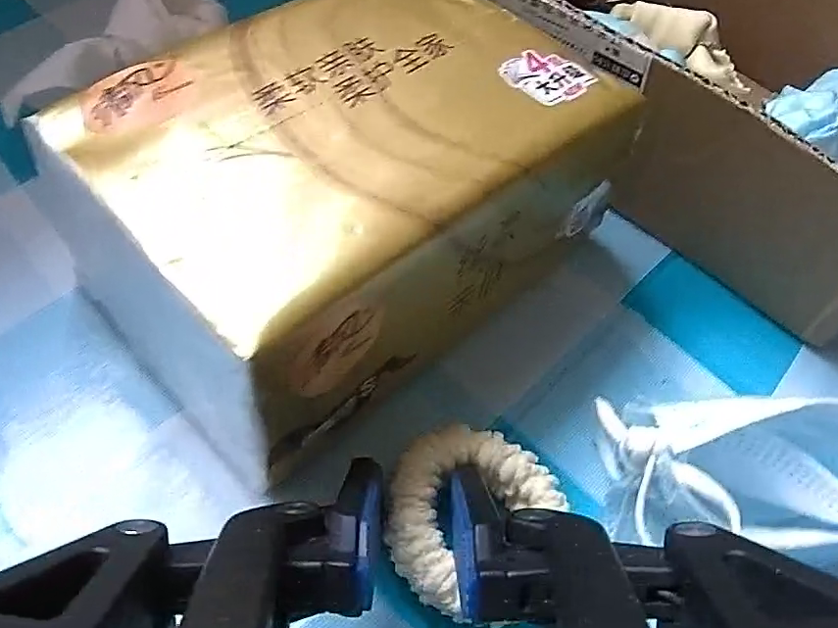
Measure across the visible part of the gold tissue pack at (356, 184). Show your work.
Physical span: about 10.2 cm
Opposite edges: (233, 26), (469, 330)
Span in pixels = sqrt((469 - 233)^2 + (330 - 26)^2) = 385 px
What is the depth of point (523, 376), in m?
0.197
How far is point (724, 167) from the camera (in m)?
0.196
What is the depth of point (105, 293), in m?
0.176
